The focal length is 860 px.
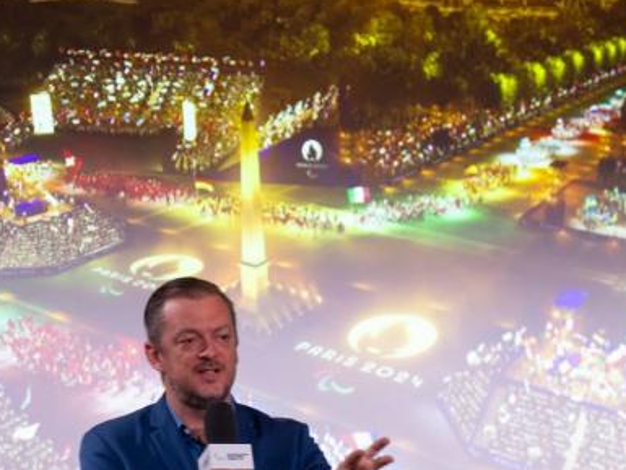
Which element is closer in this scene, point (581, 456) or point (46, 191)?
point (581, 456)

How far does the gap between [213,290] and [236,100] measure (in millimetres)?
7498

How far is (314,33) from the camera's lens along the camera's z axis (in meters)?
9.40

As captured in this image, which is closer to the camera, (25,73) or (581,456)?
(581,456)

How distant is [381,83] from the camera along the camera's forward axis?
9.69 metres

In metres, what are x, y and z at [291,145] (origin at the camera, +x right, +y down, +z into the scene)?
(-0.22, -0.96, 9.31)

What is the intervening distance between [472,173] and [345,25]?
82.4 inches

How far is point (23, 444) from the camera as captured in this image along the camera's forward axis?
309 inches

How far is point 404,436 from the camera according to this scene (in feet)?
25.1

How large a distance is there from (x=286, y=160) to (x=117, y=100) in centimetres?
184

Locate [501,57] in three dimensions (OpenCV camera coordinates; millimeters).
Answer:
(2102, -1970, 9576)

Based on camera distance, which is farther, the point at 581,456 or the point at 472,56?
the point at 472,56

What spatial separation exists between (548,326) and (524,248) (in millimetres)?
917

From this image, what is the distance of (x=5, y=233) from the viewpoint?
896 centimetres

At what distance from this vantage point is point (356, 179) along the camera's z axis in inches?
368

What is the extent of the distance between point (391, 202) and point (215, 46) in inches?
97.8

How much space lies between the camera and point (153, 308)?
1.87 metres

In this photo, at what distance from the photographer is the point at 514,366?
7.97 meters

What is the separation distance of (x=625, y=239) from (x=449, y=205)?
1810 mm

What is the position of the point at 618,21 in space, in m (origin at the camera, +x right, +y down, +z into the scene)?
(3.25, -2.26, 9.12)

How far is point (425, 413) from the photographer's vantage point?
773 cm
